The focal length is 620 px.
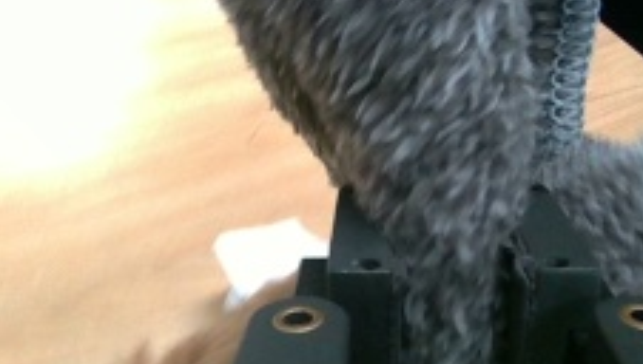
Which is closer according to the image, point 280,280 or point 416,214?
point 416,214

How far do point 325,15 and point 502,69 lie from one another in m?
0.028

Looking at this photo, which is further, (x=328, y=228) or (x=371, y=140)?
(x=328, y=228)

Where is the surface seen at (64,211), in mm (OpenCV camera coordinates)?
(-108, 13, 276)

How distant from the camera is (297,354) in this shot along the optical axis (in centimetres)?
6.9

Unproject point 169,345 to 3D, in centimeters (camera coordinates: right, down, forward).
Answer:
(-5.8, 6.3, 24.2)

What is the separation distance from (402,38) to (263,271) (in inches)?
7.64

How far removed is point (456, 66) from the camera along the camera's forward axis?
9.1cm

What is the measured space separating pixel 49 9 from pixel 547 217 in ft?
1.125

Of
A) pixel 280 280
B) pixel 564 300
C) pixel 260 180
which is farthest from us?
pixel 260 180

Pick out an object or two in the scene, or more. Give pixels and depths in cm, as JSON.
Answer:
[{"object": "white tag", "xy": [266, 254], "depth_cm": 28.0}]

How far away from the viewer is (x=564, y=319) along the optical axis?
79mm

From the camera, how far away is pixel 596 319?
71 mm

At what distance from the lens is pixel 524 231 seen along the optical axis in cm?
8.9

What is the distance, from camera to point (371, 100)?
96 mm

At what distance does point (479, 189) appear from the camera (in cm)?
9.0

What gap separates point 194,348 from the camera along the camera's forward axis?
0.798 feet

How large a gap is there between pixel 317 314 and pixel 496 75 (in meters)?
0.044
